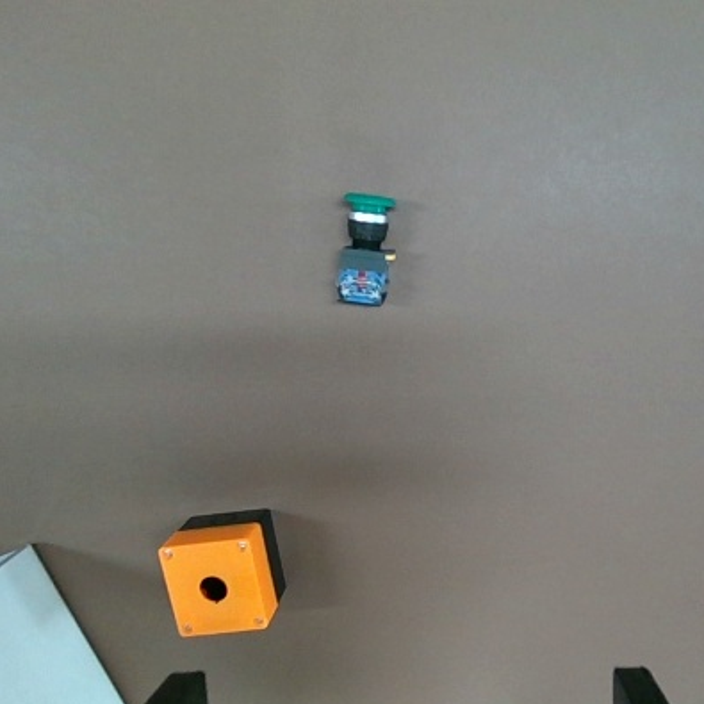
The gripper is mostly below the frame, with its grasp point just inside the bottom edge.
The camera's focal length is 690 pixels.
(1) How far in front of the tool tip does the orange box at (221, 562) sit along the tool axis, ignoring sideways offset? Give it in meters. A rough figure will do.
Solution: It's 0.36 meters.
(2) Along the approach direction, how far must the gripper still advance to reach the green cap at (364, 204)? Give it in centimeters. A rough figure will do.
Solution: 35 centimeters ahead.
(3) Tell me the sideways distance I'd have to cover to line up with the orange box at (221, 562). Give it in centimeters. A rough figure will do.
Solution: Roughly 17 centimeters left for the orange box at (221, 562).
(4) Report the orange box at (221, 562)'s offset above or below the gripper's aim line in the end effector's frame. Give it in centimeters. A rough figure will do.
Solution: For the arm to point straight at the orange box at (221, 562), its up/down shift in the gripper's frame is 8 centimeters down.
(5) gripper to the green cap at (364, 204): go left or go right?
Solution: I'd say left.
